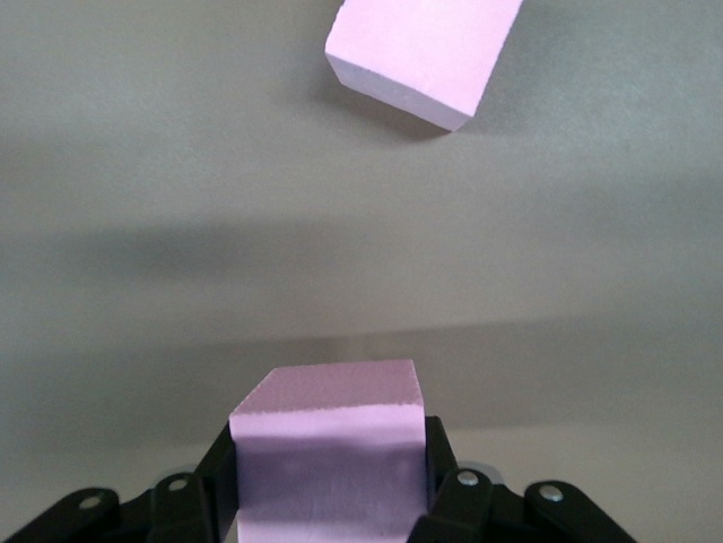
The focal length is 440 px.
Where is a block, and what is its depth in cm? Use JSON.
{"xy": [330, 438], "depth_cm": 13.0}
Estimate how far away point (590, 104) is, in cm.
21.9
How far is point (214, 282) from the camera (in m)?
0.251
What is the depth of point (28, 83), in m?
0.234
